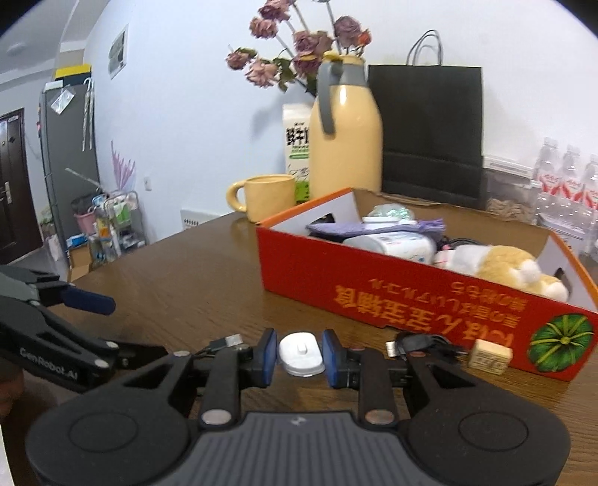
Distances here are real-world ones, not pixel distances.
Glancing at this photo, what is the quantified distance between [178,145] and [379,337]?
1.260m

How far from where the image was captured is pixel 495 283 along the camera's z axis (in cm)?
15.3

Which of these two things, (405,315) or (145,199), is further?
(145,199)

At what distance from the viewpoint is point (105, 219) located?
4.752 feet

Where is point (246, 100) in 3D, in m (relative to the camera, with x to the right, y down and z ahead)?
(-0.181, -0.573, 0.804)

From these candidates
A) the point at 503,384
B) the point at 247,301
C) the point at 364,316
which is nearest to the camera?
the point at 503,384

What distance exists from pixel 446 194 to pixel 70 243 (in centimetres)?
273.2

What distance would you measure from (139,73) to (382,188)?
1558 millimetres

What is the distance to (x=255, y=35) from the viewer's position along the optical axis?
47.9cm

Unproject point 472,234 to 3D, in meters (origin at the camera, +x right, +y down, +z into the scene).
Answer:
(0.247, -0.051, 0.340)

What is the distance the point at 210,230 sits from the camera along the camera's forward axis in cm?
47.5

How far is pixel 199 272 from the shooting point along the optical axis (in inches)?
13.12

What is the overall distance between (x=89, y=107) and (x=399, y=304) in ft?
9.663

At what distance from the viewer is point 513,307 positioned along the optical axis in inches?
5.91

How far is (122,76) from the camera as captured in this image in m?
1.224

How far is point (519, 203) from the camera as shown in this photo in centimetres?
38.1

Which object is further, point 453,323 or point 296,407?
point 453,323

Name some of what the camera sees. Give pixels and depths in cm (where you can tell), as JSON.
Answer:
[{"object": "purple cloth", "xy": [359, 228]}, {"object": "small wooden stamp block", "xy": [490, 355], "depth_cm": 16.3}, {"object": "black paper bag", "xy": [430, 135], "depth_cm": 45.4}, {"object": "small white oval hook", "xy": [301, 354], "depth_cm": 12.0}, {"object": "box", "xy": [374, 292], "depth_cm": 21.4}, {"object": "plush toy", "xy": [505, 267], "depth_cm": 16.1}]
